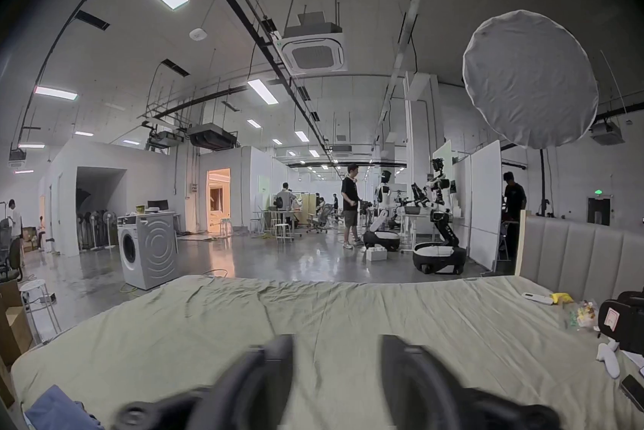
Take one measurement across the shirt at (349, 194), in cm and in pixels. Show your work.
True size ≈ 68.9 cm
Edge pixels: (348, 176), (351, 210)
Apparent size = √((351 - 348)² + (210 - 176)²) = 34 px
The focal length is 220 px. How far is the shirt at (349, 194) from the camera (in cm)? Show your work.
Depth = focal length · true size / apparent size = 220 · 68.9 / 34 = 445.8 cm
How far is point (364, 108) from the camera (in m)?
6.413
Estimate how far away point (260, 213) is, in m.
6.923
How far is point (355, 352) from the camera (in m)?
0.501
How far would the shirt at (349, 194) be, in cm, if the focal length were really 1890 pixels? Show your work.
Depth = focal length · true size / apparent size = 1890 · 68.9 / 34 = 3830.0 cm
